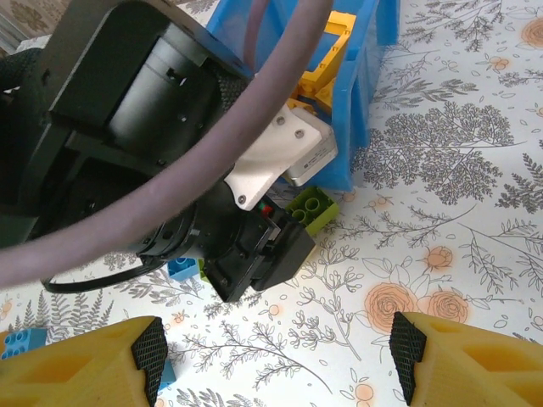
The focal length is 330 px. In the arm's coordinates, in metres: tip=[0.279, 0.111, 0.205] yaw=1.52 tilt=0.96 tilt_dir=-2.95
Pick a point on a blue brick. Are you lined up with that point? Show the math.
Blue brick: at (19, 342)
Going straight down, the gripper lands at: (357, 357)
Gap right in the picture ≈ -0.340 m
Gap up in the picture ≈ 0.024 m
Picture right, in the arm's axes = (cos(yaw), sin(yaw)) = (cos(1.52), sin(1.52)) = (0.051, 0.999)
Picture up, in the arm's axes = (-sin(yaw), cos(yaw)) = (-0.999, 0.051)
Move = gap right · picture right + gap up · picture up = -0.340 · (0.051, 0.999) + 0.024 · (-0.999, 0.051) = (-0.041, -0.338) m
Target = tip + move = (0.279, 0.111) + (-0.041, -0.338) = (0.238, -0.227) m
Length of the move = √((-0.041)² + (-0.338)²) = 0.340 m
Lined up (within 0.02 m)? 0.340 ≥ 0.02, so no
